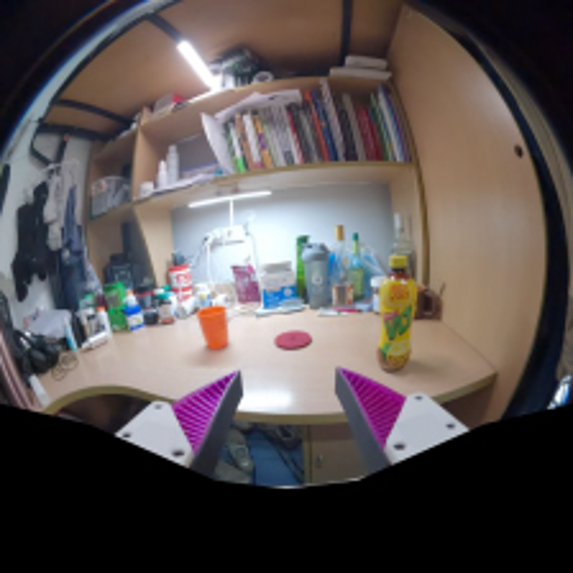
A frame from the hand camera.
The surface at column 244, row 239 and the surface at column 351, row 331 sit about 699 mm from each other.
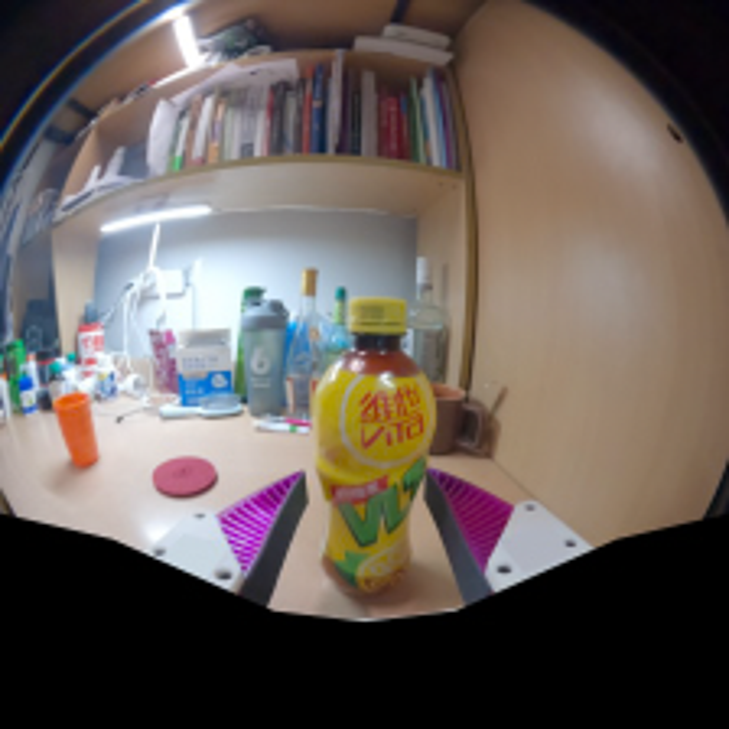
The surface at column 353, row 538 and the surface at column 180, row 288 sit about 865 mm from each other.
